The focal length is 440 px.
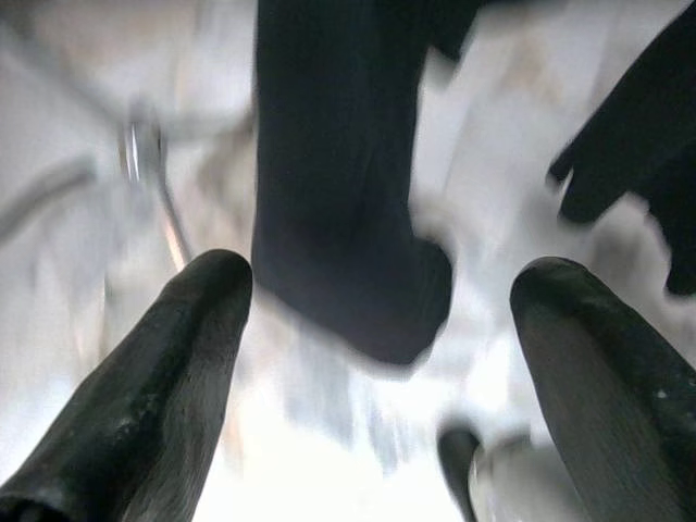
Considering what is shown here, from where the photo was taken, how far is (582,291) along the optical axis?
8.2 centimetres

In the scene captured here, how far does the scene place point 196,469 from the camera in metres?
0.072

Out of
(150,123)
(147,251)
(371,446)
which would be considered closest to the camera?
(150,123)

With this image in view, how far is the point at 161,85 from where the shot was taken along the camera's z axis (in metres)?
0.823

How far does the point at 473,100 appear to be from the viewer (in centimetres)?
80.2

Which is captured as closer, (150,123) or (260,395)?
(150,123)

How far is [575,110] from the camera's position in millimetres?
789

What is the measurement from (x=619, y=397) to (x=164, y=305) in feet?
0.240

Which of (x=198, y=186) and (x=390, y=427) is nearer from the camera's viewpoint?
(x=390, y=427)

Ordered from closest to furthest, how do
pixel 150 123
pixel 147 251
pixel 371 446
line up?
pixel 150 123
pixel 371 446
pixel 147 251

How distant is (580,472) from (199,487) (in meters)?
0.067

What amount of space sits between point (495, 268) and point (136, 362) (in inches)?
26.32

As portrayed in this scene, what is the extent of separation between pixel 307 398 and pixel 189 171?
0.438m

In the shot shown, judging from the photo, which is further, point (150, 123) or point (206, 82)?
point (206, 82)

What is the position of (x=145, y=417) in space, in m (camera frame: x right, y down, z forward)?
(-0.026, 0.020, 0.056)

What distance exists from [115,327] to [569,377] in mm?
740

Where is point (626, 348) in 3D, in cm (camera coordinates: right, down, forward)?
(4.3, 1.3, 6.7)

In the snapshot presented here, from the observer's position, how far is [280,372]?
655mm

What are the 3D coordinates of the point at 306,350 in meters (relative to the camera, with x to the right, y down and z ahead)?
(-0.061, 0.131, 0.660)

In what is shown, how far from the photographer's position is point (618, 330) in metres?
0.070

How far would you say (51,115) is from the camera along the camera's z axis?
828 mm

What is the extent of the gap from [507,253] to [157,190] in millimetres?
506

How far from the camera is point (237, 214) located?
737 mm
